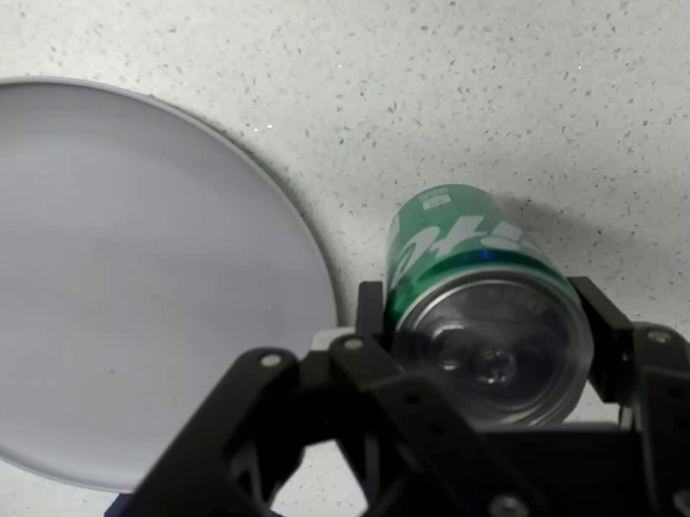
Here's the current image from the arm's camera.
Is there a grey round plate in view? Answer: Yes.
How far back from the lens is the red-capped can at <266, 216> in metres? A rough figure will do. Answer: Red-capped can not visible.
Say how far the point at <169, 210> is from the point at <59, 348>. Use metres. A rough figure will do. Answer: 0.12 m.
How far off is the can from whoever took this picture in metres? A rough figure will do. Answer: 0.16 m.
